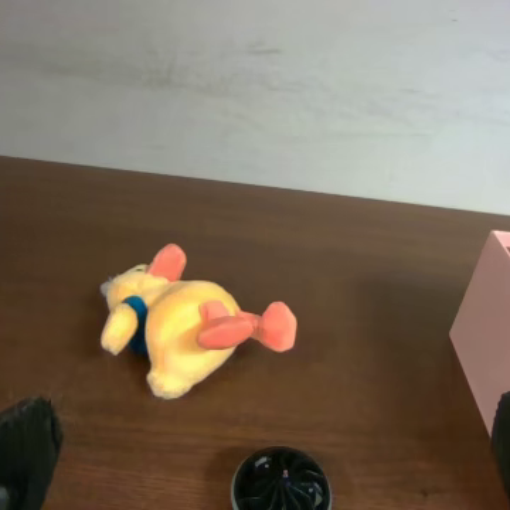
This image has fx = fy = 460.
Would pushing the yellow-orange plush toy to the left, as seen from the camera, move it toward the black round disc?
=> no
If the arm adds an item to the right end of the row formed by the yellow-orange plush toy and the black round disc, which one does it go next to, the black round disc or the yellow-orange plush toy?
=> the black round disc
